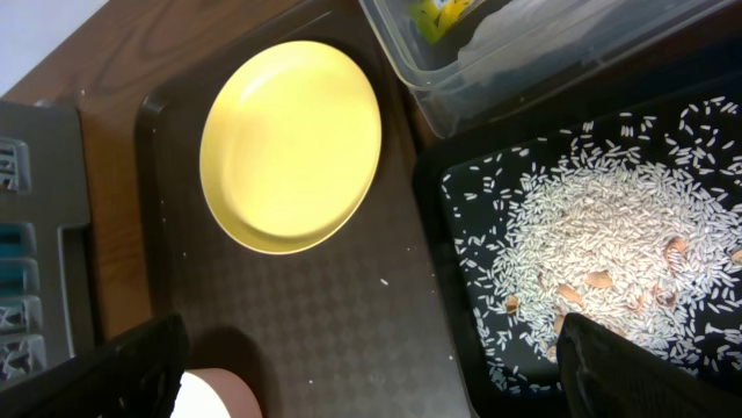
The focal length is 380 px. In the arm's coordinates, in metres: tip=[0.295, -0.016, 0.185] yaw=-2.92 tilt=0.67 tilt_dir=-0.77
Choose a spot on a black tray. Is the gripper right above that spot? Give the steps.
Black tray: at (568, 110)
Going straight down, the gripper lands at: (473, 285)
Error right in the image ≈ 0.066 m
Error up in the image ≈ 0.118 m
Image right, in the arm's axes = (cos(yaw), sin(yaw)) = (cos(-2.92), sin(-2.92)) = (-0.976, -0.220)
Image up, in the arm's axes = (-sin(yaw), cos(yaw)) = (0.220, -0.976)
Move = error right × image right + error up × image up = 0.066 × (-0.976, -0.220) + 0.118 × (0.220, -0.976) = (-0.038, -0.130) m
New position = tip + move = (0.295, -0.016) + (-0.038, -0.130) = (0.257, -0.146) m
Length of the move = √((-0.038)² + (-0.130)²) = 0.135 m
Lined up (within 0.02 m)? 0.135 ≥ 0.02, so no
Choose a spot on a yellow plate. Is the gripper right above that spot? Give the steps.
Yellow plate: at (292, 138)
Going straight down, the gripper lands at: (473, 285)
Error right in the image ≈ -0.153 m
Error up in the image ≈ 0.124 m
Image right, in the arm's axes = (cos(yaw), sin(yaw)) = (cos(-2.92), sin(-2.92)) = (-0.976, -0.220)
Image up, in the arm's axes = (-sin(yaw), cos(yaw)) = (0.220, -0.976)
Move = error right × image right + error up × image up = -0.153 × (-0.976, -0.220) + 0.124 × (0.220, -0.976) = (0.177, -0.087) m
New position = tip + move = (0.295, -0.016) + (0.177, -0.087) = (0.472, -0.103) m
Length of the move = √(0.177² + (-0.087)²) = 0.197 m
Lined up (within 0.02 m)? 0.197 ≥ 0.02, so no
